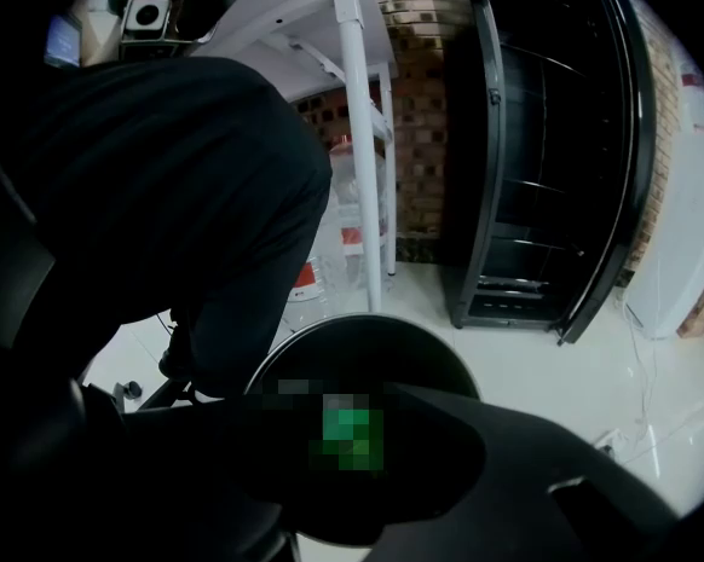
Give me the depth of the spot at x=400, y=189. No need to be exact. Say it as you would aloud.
sixty-seven centimetres
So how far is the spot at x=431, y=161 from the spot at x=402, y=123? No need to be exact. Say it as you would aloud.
seventeen centimetres
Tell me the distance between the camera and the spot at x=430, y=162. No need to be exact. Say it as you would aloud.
fifty-eight centimetres
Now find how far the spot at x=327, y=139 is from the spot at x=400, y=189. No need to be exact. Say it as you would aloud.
thirty-seven centimetres
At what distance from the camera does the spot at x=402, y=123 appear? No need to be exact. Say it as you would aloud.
fifty-two centimetres
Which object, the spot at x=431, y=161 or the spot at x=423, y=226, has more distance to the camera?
the spot at x=423, y=226
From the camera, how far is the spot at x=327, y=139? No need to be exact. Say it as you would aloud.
sixty-six centimetres
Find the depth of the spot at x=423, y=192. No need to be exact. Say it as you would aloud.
sixty-five centimetres
